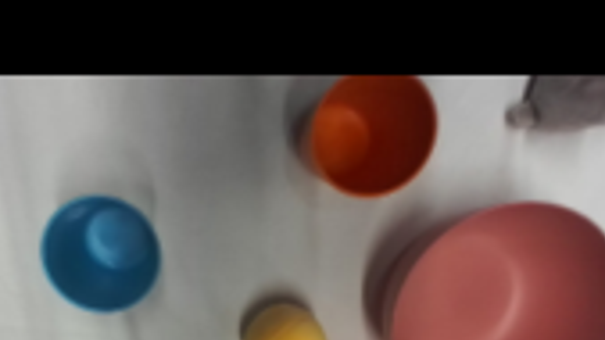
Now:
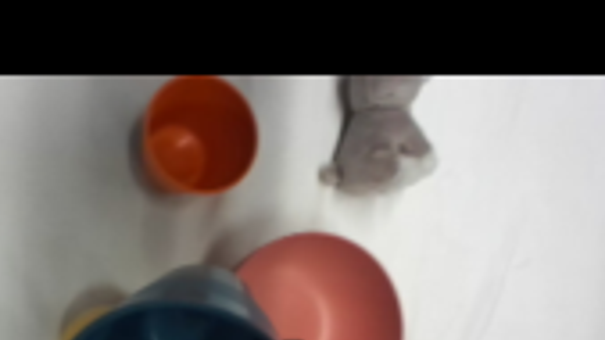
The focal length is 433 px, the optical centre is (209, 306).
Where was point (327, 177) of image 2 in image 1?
[518, 119]
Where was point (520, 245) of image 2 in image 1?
out of view
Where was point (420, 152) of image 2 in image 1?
out of view
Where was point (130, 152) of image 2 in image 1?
[287, 148]
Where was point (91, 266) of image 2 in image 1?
[262, 268]
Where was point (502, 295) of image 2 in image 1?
out of view
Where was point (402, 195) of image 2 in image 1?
out of view
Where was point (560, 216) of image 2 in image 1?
out of view
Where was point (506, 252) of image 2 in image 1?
out of view
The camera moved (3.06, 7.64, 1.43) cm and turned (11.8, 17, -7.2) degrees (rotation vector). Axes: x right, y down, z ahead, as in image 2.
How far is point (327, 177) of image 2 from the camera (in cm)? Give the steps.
Match in image 1: (518, 119)
Lens distortion: small
Without the rotation = (518, 119) rotated by (-11.8, -17, 7.2) degrees = (355, 261)
Parallax in y = 261 - 177 = 84 px
Pixels from centre = 261 - 306 = -45 px
Depth = (focal length * move down - pixels from centre * move ahead) / parallax = (433 * 7.64 - (-45) * 1.43) / 84 = (3308.12 - (-64.35)) / 84 = 3372.47 / 84 = 40.1 cm
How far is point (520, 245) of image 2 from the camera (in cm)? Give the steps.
Match in image 1: out of view, so can't triangulate
Depth: about 48.5 cm
